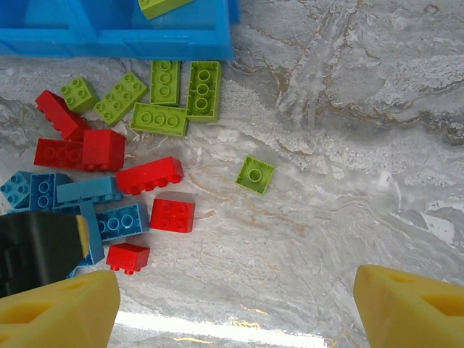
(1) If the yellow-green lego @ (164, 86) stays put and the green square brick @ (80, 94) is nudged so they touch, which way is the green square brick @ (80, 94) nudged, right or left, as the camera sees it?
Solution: Right.
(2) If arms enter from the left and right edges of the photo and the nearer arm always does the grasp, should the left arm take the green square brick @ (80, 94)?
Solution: Yes.
